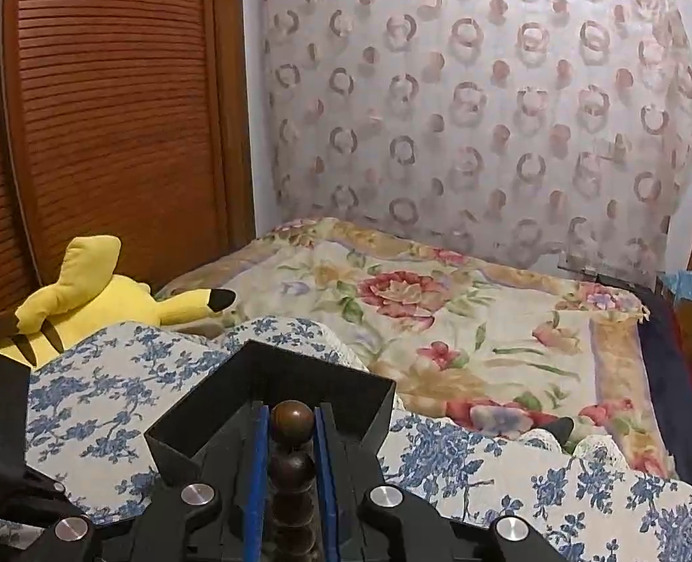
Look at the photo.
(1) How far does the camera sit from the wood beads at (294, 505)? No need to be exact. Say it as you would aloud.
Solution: eleven centimetres
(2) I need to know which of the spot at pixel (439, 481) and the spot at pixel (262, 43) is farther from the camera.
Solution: the spot at pixel (262, 43)
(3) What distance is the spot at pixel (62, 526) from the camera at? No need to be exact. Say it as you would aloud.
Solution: five centimetres
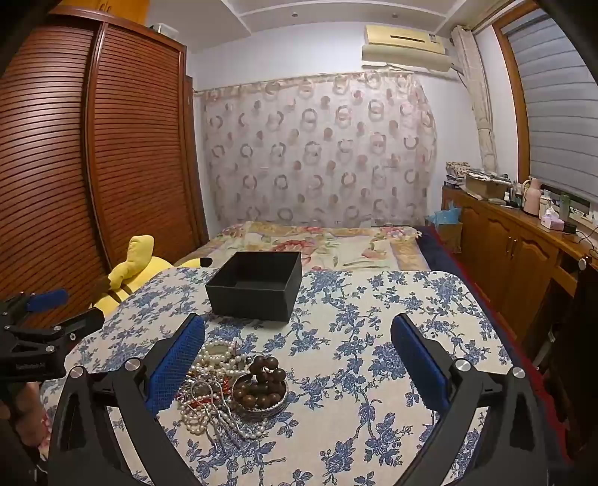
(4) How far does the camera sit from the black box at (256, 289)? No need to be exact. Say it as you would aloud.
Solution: thirty-one centimetres
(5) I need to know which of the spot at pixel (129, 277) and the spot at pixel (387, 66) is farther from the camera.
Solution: the spot at pixel (387, 66)
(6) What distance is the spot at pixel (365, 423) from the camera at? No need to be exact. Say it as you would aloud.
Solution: seventeen centimetres
